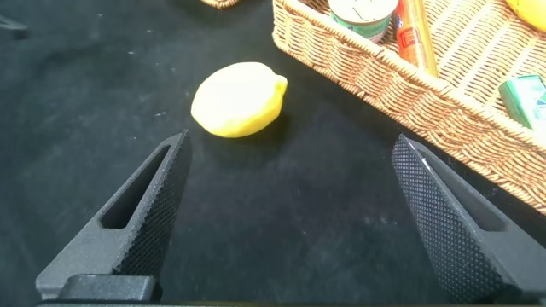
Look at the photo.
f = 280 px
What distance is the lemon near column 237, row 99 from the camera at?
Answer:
23.9 cm
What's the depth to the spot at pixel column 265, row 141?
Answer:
27.2 cm
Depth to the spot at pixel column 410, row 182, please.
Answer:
11.3 cm
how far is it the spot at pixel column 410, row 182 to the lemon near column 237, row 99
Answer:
16.4 cm
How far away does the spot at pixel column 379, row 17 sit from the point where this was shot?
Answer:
26.1 cm
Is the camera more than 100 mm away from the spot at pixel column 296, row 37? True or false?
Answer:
true
